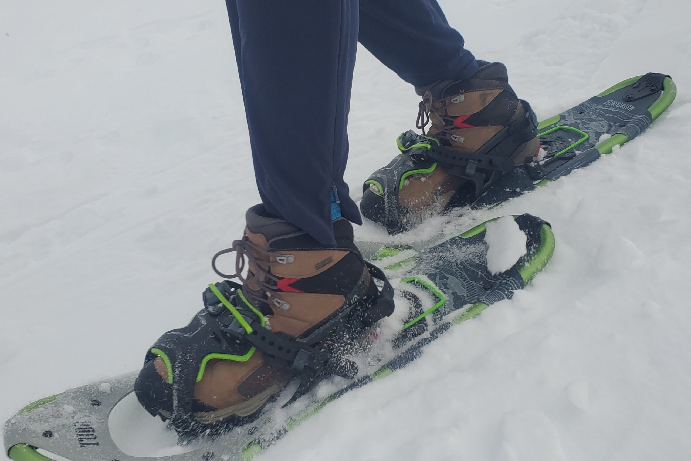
[INFO] max dimension of the brown leather hiking boot at pixel (263, 327) (cm): 29.0
[INFO] distance camera to the brown leather hiking boot at pixel (263, 327) (cm): 63.1
